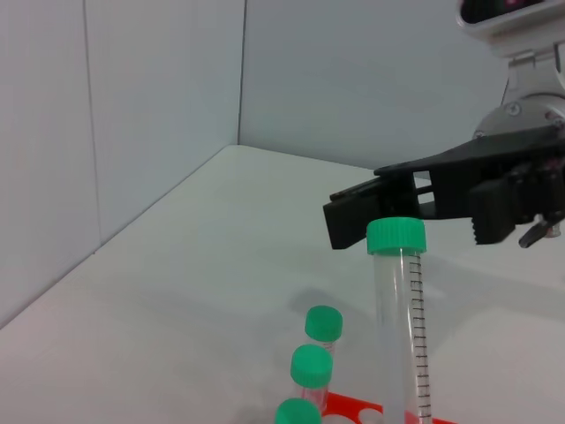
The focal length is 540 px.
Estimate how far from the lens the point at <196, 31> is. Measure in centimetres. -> 65 cm
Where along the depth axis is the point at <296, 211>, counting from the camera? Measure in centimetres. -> 68 cm
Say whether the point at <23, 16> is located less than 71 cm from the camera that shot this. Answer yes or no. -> yes
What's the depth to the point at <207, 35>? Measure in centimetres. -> 69 cm
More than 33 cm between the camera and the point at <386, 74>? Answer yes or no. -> yes
